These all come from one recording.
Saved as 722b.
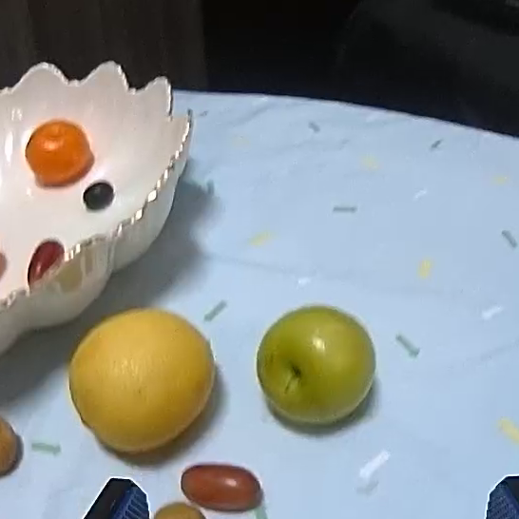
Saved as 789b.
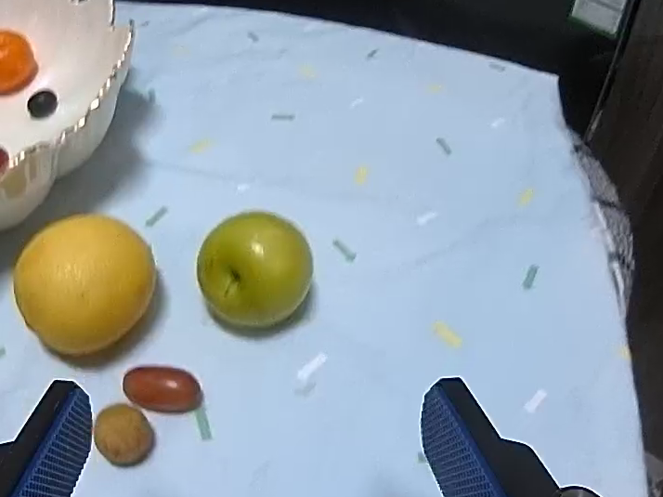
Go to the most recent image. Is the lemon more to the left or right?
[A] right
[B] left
[B]
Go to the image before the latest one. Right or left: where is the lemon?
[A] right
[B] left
[B]
